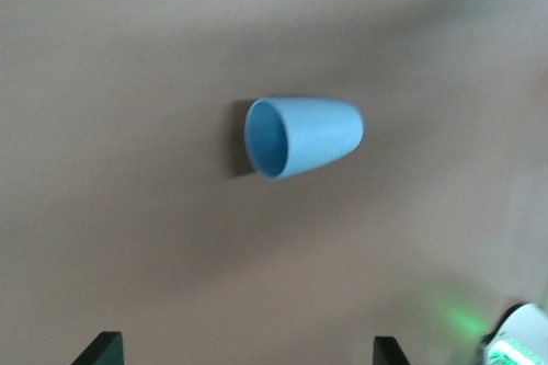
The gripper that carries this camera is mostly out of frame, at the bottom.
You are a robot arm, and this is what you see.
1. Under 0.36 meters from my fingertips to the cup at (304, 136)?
Yes.
